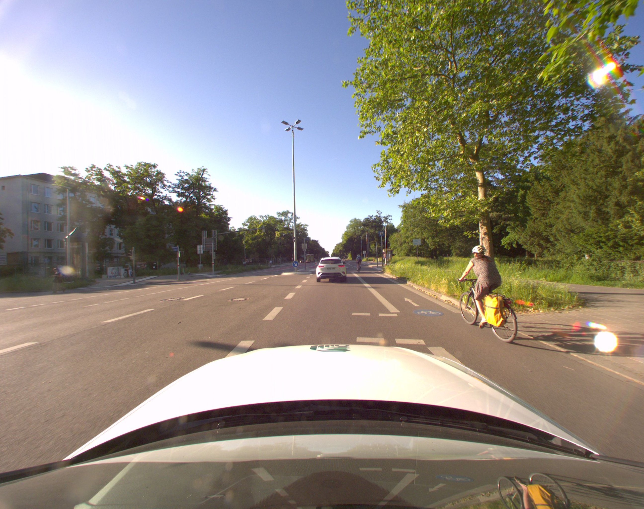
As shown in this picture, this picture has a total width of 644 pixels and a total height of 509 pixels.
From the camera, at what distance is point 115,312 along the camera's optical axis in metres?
7.12

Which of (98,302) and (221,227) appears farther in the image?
(221,227)

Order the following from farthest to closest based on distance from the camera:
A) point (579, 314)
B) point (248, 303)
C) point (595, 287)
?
1. point (595, 287)
2. point (248, 303)
3. point (579, 314)

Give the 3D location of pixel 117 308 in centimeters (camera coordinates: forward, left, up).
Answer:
(795, 689, -180)

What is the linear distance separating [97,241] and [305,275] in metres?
43.1

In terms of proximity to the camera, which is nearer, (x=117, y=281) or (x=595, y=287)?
(x=595, y=287)

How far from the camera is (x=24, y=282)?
65.0ft

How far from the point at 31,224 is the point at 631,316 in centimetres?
7037

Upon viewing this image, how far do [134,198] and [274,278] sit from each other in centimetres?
4336

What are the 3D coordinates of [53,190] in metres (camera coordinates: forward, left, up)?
(46.02, 52.19, 11.84)

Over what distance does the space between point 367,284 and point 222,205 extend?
51654 millimetres

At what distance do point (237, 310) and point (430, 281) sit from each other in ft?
24.4

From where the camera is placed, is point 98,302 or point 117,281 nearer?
point 98,302

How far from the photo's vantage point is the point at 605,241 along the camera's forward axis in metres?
20.9

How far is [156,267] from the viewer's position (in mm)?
38035

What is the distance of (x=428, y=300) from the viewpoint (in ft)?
26.4

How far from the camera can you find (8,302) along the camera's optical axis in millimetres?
11379

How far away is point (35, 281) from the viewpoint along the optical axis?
2034 cm

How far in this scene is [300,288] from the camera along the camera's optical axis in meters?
11.3

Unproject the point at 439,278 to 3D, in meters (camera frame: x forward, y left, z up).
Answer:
(9.09, -4.28, -0.97)

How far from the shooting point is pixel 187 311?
685cm

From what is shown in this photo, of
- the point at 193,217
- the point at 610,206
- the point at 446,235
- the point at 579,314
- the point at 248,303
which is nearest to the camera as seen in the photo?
the point at 579,314

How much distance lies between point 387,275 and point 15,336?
1637 centimetres
